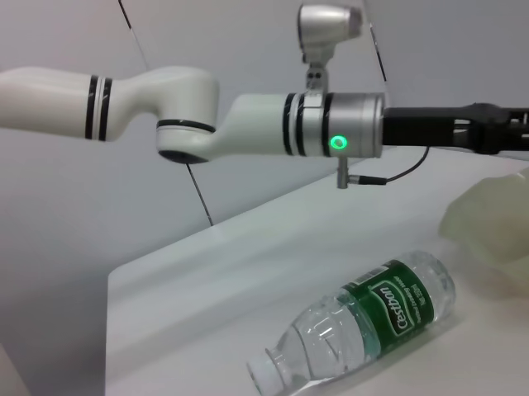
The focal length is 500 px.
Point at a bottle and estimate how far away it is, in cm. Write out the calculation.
Pixel: (372, 322)
Opposite edges: (331, 294), (370, 362)
Size in pixels = sqrt((370 - 331)**2 + (362 - 294)**2) = 78 px
Real size ~ 5.9 cm
Distance from the camera = focal length * real size / size in pixels = 500 * 5.9 / 78 = 37.8 cm
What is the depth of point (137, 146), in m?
0.826
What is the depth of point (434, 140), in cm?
41.8
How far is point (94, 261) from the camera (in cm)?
84.8
